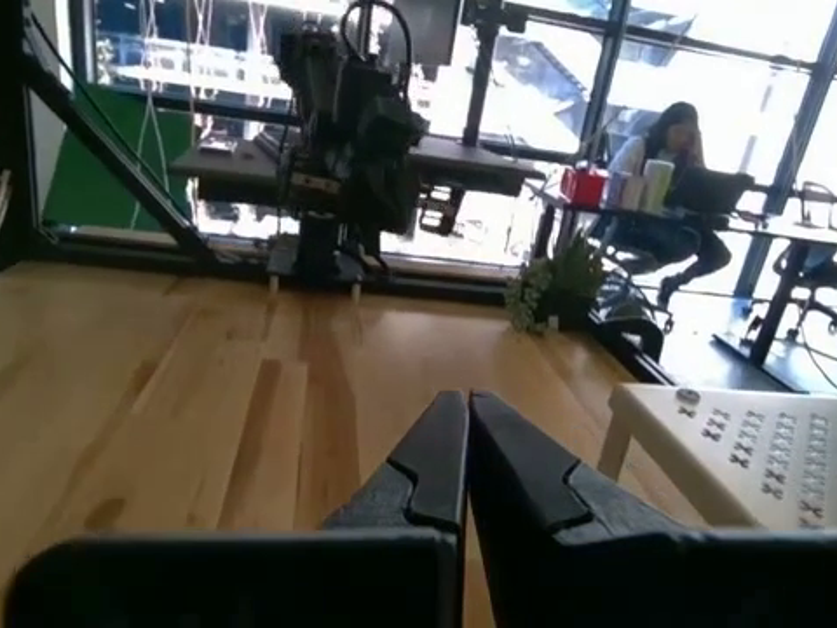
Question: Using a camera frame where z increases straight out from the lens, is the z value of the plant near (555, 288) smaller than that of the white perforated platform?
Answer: No

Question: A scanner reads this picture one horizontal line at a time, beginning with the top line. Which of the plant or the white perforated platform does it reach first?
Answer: The plant

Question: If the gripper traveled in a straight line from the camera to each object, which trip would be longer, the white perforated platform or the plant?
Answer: The plant

